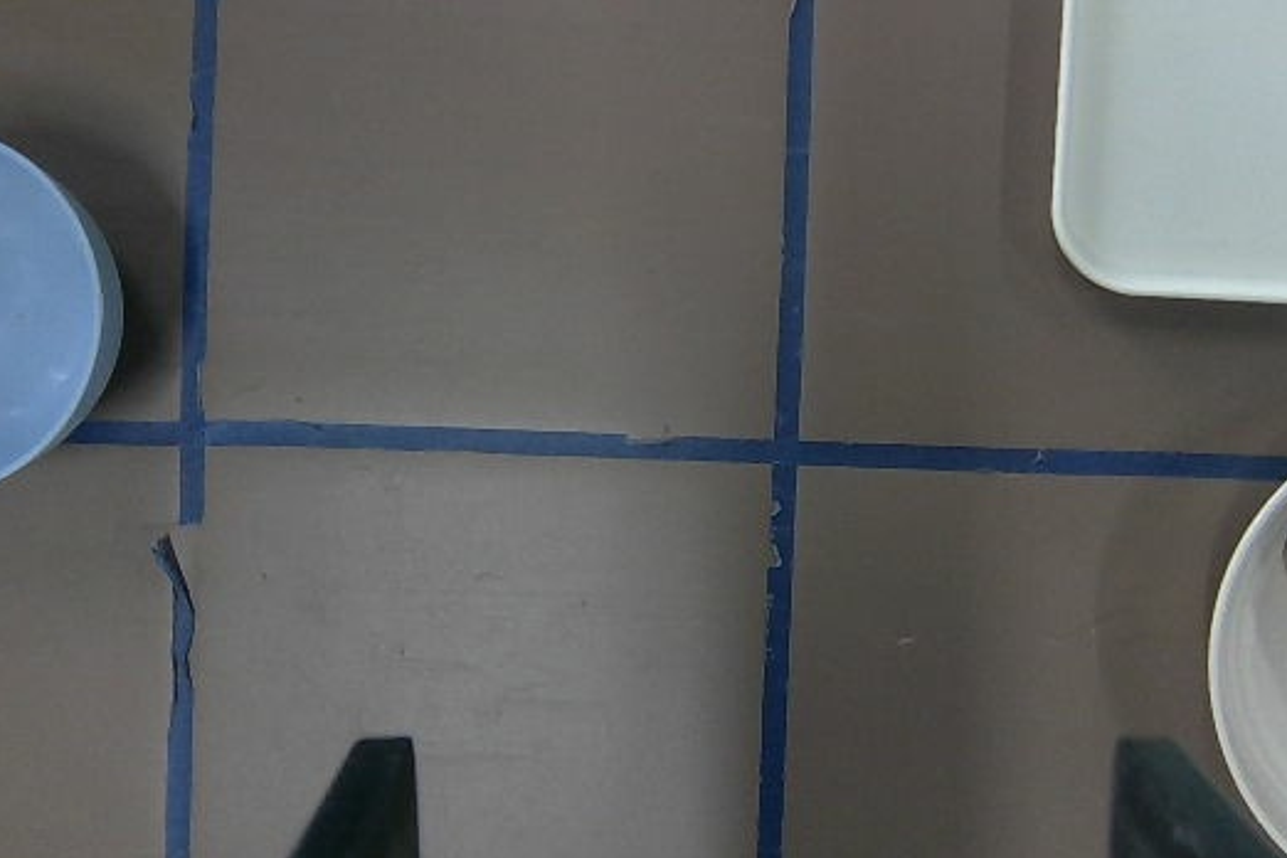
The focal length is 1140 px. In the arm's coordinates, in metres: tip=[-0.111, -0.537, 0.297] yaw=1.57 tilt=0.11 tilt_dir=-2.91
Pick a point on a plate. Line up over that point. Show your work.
Plate: at (1283, 745)
Where the gripper would land: (717, 498)
Offset right in the image ~ 0.223 m
Offset up in the image ~ -0.098 m
Image right, in the arm's axes = (cos(yaw), sin(yaw)) = (cos(1.57), sin(1.57)) = (0.001, 1.000)
Image up, in the arm's axes = (-sin(yaw), cos(yaw)) = (-1.000, 0.001)
Move = offset right * image right + offset up * image up = 0.223 * (0.001, 1.000) + (-0.098) * (-1.000, 0.001) = (0.098, 0.223) m
New position = tip + move = (-0.111, -0.537) + (0.098, 0.223) = (-0.013, -0.314) m
Distance to move = sqrt(0.098**2 + 0.223**2) = 0.244 m
Lined up before the move (within 0.02 m)? 0.244 >= 0.02, so no
